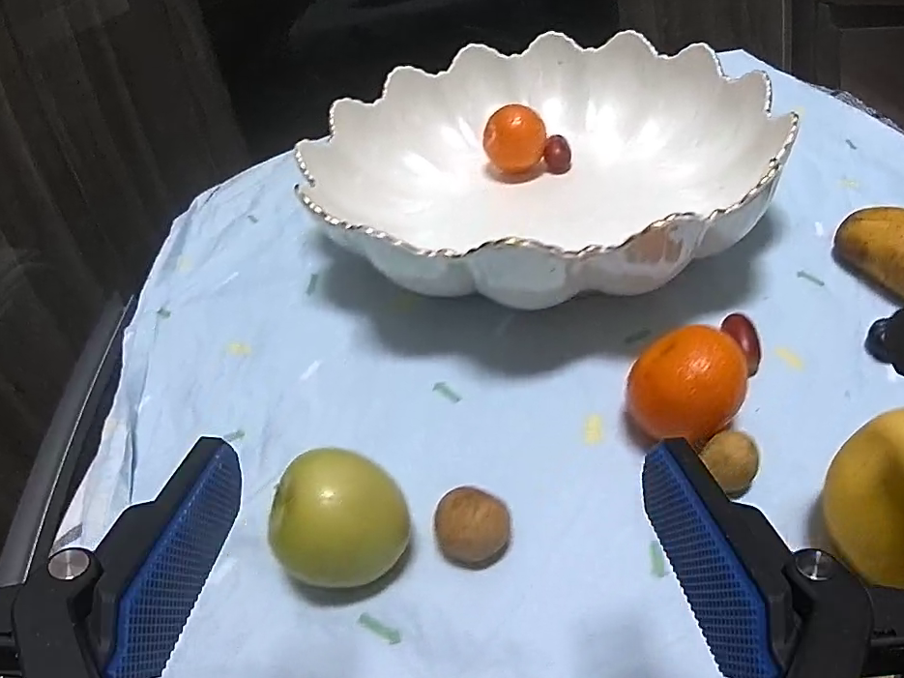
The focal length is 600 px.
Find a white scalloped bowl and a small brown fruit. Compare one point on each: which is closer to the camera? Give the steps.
White scalloped bowl: at (681, 153), depth ≈ 36.1 cm
Small brown fruit: at (472, 524), depth ≈ 18.0 cm
Compare the depths: 18.0 < 36.1
Closer: small brown fruit
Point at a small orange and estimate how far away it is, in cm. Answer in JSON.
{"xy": [686, 385], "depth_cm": 19.1}
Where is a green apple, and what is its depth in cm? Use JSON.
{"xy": [337, 512], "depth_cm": 17.0}
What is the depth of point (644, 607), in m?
0.16
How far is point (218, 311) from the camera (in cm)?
33.2
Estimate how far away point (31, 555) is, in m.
0.28
